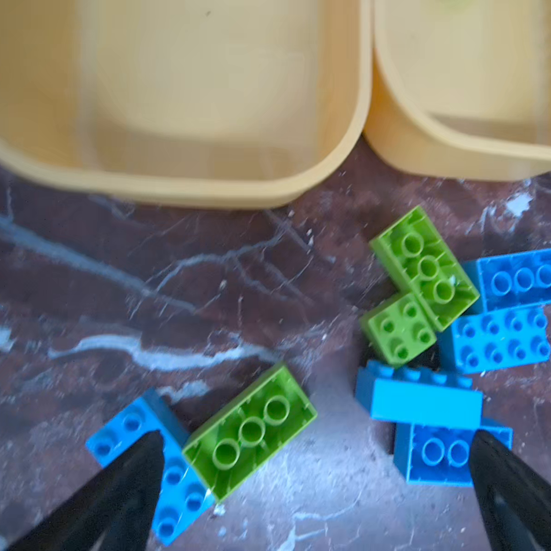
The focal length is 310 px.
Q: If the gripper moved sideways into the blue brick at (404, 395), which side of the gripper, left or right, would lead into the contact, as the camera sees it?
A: right
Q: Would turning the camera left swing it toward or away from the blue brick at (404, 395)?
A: away from
